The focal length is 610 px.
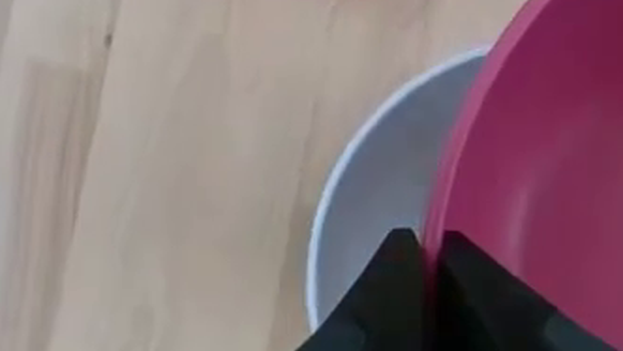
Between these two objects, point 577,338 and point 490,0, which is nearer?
point 577,338

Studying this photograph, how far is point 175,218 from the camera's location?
0.274 m

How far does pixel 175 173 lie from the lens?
27.4 cm

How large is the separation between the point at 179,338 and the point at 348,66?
141mm

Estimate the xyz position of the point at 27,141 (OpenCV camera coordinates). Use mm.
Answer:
(-124, -15, 280)

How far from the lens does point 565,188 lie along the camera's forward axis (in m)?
0.129

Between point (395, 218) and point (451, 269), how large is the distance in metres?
0.135

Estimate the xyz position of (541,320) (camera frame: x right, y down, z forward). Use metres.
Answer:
(0.027, 0.017, 0.069)

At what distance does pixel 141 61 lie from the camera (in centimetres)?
27.6

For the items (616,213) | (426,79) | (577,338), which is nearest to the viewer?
(577,338)

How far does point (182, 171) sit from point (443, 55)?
0.414ft

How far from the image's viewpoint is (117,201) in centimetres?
27.6

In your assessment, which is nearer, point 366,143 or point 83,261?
point 366,143

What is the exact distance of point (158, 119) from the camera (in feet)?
0.903

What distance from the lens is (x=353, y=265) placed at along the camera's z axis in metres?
0.209

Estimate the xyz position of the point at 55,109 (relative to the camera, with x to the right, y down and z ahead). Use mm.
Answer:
(-112, -29, 279)

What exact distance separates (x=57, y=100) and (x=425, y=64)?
164 millimetres

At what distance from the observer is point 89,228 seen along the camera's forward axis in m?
0.278

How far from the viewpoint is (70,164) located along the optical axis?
27.8 centimetres

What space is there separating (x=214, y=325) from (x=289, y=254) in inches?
1.78

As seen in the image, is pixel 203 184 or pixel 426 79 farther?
pixel 203 184

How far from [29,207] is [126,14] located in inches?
3.76

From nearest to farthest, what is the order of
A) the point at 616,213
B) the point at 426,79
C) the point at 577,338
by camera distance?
1. the point at 577,338
2. the point at 616,213
3. the point at 426,79
